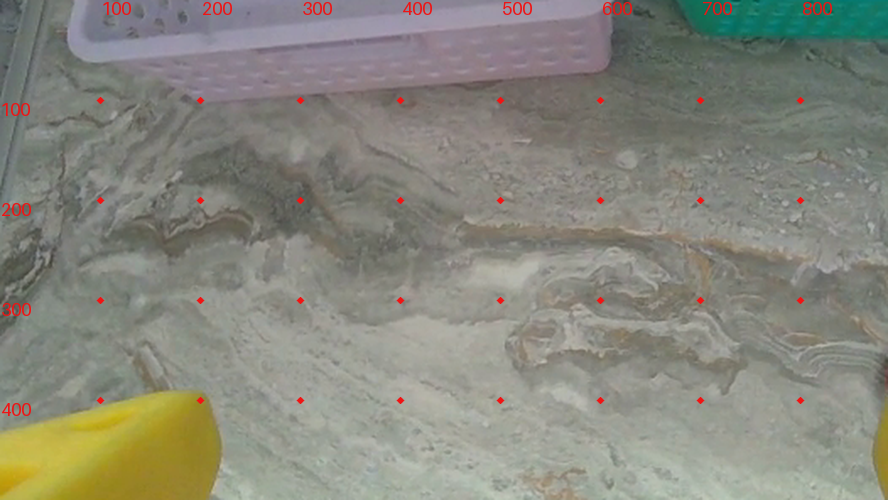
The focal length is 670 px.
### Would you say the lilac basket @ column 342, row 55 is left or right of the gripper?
Left.

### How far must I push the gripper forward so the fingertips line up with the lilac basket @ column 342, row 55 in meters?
About 0.235 meters.

